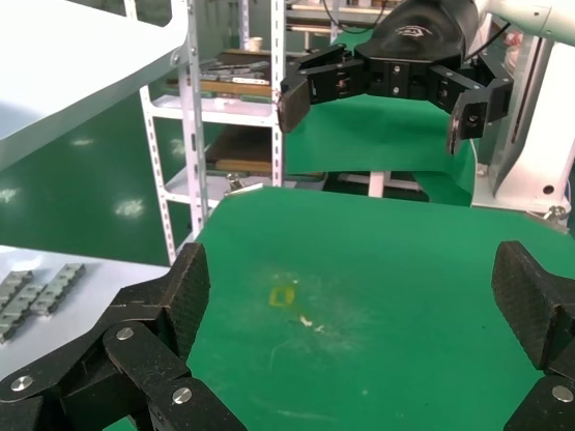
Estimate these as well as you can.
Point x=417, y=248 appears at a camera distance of 0.665 m.
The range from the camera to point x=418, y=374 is 0.473 m.
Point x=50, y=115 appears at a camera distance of 0.375 m.
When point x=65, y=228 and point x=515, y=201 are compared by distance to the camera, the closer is point x=515, y=201.
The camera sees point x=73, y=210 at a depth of 2.223 m.
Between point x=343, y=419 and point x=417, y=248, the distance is 0.314 m.
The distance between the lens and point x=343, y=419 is 0.427 m.
